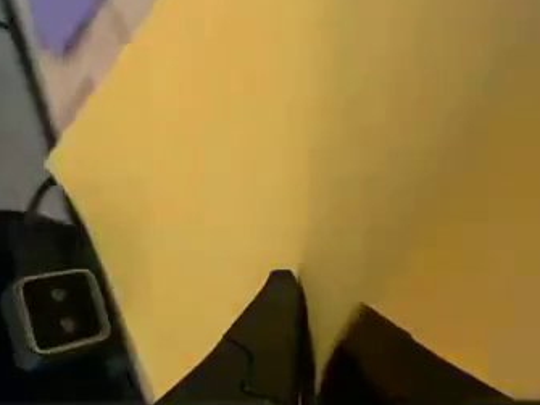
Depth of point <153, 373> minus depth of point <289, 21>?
Approx. 0.066 m
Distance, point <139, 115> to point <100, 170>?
Approx. 0.046 m
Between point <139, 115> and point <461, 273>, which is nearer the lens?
Point <461, 273>
